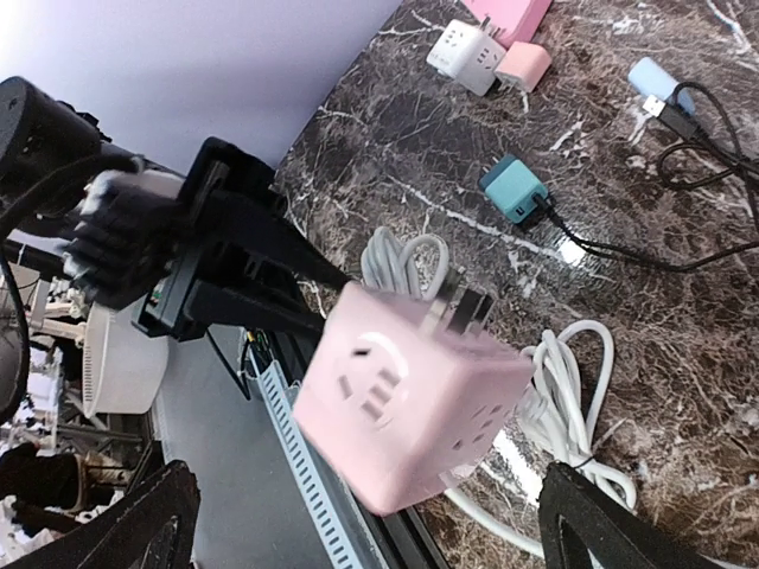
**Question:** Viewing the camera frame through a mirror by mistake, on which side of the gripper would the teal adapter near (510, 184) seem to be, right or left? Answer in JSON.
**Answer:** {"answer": "left"}

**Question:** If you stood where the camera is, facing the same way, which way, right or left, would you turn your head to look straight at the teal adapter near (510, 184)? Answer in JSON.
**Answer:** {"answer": "right"}

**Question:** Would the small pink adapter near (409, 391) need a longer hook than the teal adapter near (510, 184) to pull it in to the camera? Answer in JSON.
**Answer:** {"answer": "no"}

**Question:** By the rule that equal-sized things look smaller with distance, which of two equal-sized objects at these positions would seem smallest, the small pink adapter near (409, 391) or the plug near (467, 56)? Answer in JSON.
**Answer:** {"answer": "the plug"}

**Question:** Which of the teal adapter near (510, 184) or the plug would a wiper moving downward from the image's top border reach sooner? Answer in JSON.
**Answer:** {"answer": "the plug"}

